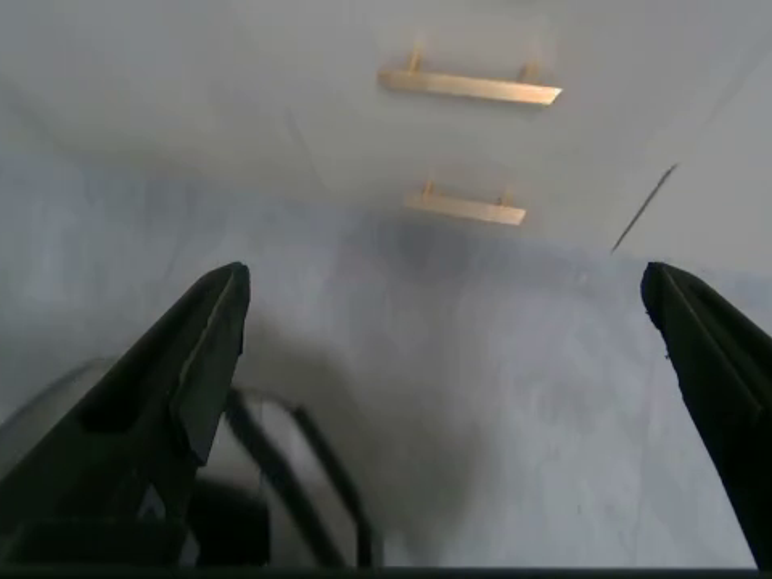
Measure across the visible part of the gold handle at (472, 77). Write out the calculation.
True span ≈ 13.9 cm
Opposite edges: (392, 69), (556, 87)
Span in pixels = √((556 - 392)² + (87 - 69)²) = 165 px
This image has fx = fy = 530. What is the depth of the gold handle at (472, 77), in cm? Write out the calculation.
Distance from the camera = focal length × true span / span in pixels = 530 × 13.9 / 165 = 44.6 cm
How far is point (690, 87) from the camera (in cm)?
40.2
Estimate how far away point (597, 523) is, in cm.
74.2
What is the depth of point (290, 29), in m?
0.443
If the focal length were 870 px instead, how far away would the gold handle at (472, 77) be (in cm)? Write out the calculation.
Distance from the camera = focal length × true span / span in pixels = 870 × 13.9 / 165 = 73.3 cm
